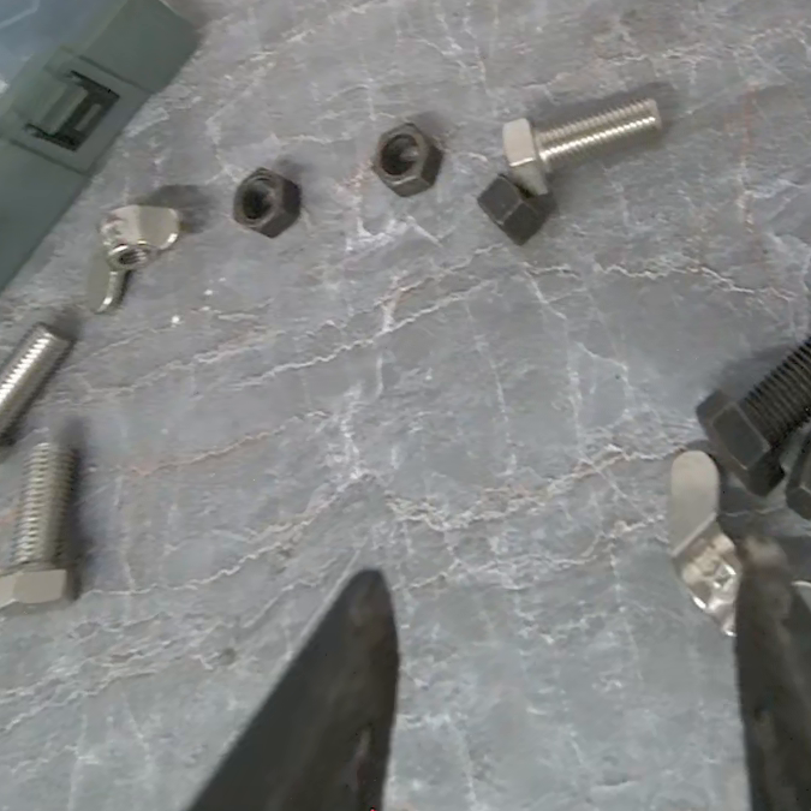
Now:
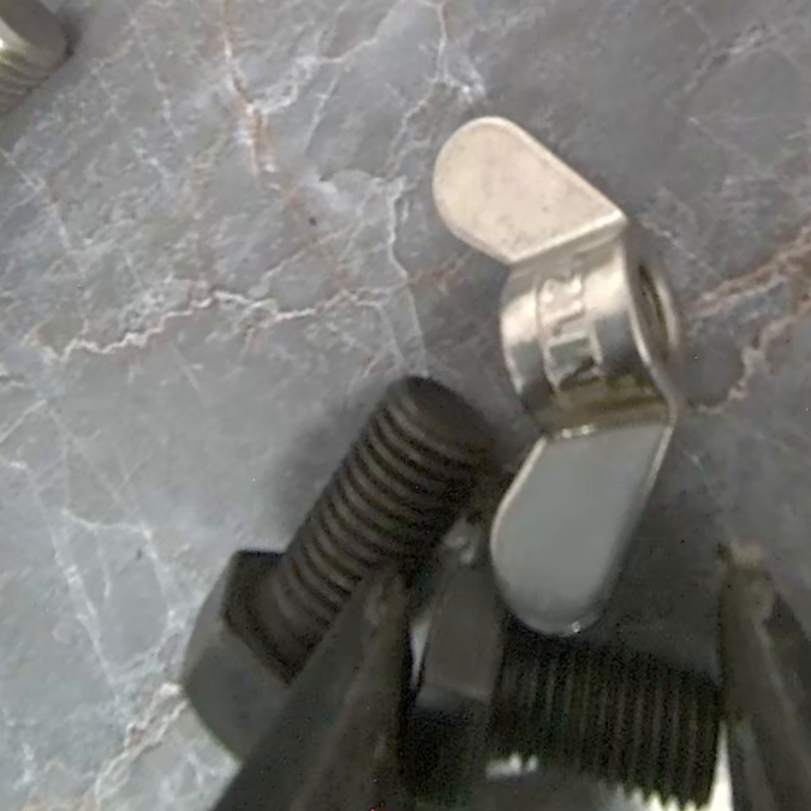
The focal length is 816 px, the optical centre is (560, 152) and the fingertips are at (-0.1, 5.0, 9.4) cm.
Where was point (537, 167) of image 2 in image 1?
out of view
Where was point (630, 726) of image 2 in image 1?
out of view
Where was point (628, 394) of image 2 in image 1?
out of view
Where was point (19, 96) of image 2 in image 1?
[630, 146]
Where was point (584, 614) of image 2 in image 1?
out of view
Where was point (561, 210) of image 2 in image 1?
out of view
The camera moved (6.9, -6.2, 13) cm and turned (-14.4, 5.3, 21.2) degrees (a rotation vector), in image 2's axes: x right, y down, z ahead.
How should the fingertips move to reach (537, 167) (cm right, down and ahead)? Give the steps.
Match in image 1: out of view, so can't triangulate
Estimated depth ≈ 9.9 cm
Right of the camera = (x − centre x) × depth ÷ focal length = (537 − 560) × 9.9 ÷ 816 = -0.3 cm
Down from the camera = (y − centre y) × depth ÷ focal length = (167 − 152) × 9.9 ÷ 816 = 0.2 cm
Offset = (right, down, depth) − fingertips = (-0.3, 0.2, 9.9) − (-0.1, 5.0, 9.4) = (-0.2, -4.8, 0.5) cm
Is that point where the fingertips would close? no
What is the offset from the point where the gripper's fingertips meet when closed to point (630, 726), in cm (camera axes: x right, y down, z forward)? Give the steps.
Match in image 1: out of view, so can't triangulate
Estimated depth ≈ 8.9 cm
Right of the camera ≈ 0.8 cm
Down from the camera ≈ 5.9 cm
Offset = (right, down, depth) − fingertips = (0.8, 5.9, 8.9) − (-0.1, 5.0, 9.4) = (0.9, 0.9, -0.5) cm
Is that point where the fingertips would close? yes
